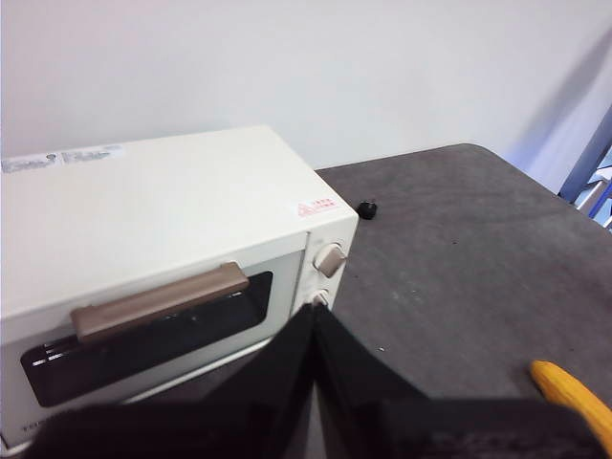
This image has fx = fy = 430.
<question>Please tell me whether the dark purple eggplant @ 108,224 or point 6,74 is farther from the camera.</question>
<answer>Can't see any dark purple eggplant</answer>
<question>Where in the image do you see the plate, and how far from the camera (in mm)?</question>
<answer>Can't see any plate</answer>
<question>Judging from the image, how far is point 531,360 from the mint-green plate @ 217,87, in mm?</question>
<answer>Not in frame</answer>
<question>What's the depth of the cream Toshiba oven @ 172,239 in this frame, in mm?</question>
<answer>Approximately 385 mm</answer>
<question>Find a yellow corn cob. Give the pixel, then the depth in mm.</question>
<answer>574,397, 528 mm</answer>
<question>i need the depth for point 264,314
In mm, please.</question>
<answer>Approximately 487 mm</answer>
